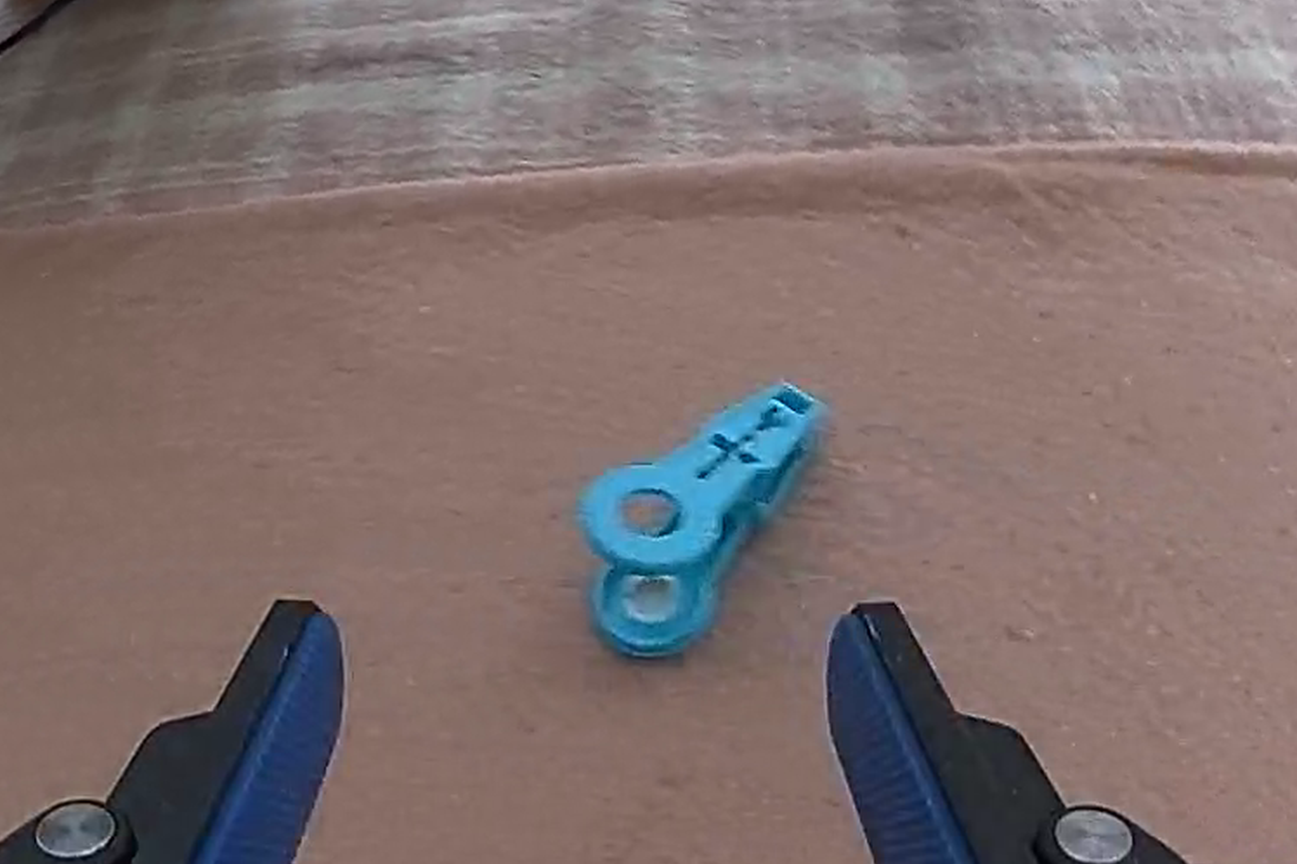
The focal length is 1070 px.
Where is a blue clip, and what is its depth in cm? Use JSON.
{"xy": [696, 502], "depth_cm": 16.1}
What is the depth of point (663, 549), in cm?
15.4
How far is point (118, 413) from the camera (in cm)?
22.2
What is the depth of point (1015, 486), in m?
0.173
